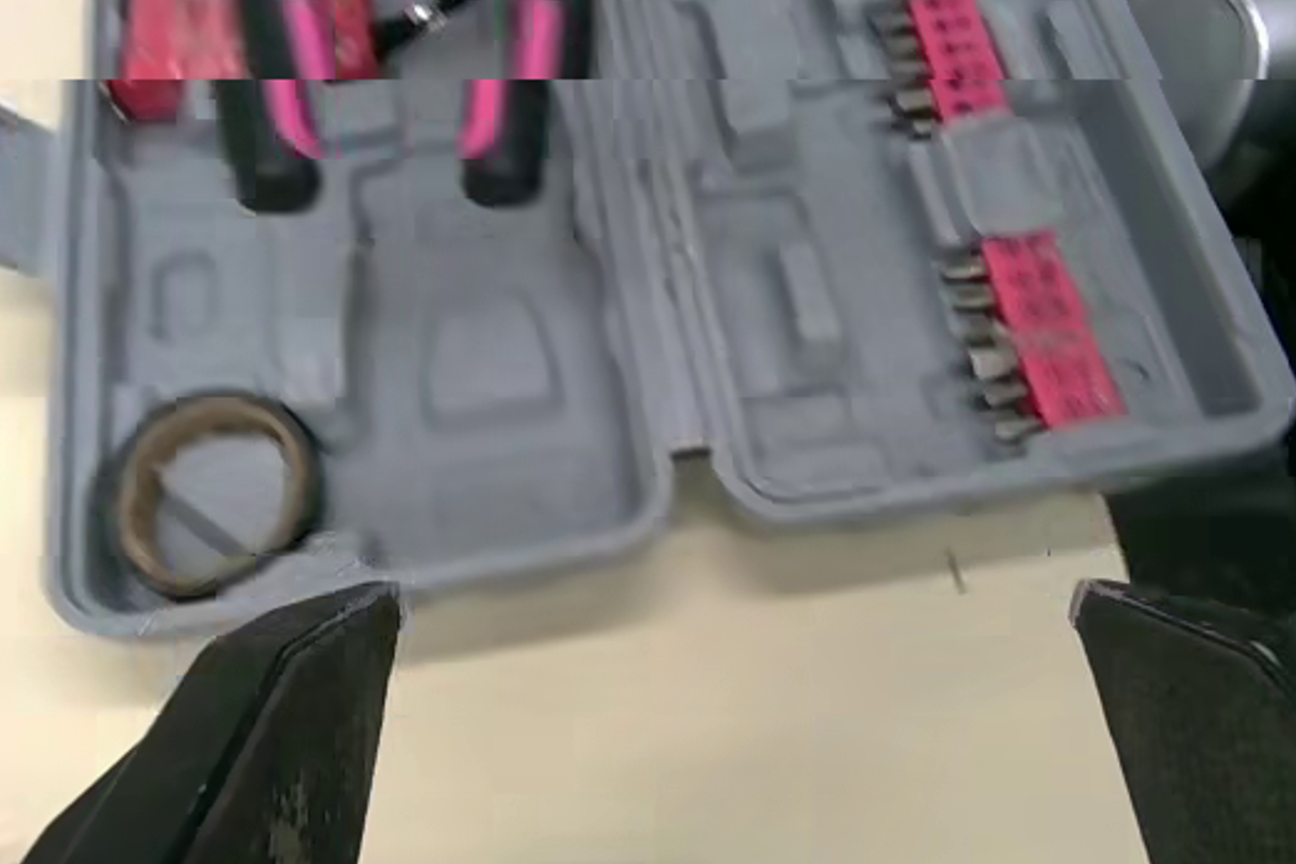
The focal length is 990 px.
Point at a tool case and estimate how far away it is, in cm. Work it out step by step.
Position in the image: (721, 286)
Edges: (61, 330), (1187, 153)
Apparent size = sqrt((1187 - 61)^2 + (330 - 153)^2) = 1140 px
Physical size: about 24.8 cm
Depth = focal length * physical size / apparent size = 990 * 24.8 / 1140 = 21.5 cm
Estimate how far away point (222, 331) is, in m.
0.21
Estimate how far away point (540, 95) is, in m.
0.14
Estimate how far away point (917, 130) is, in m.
0.23
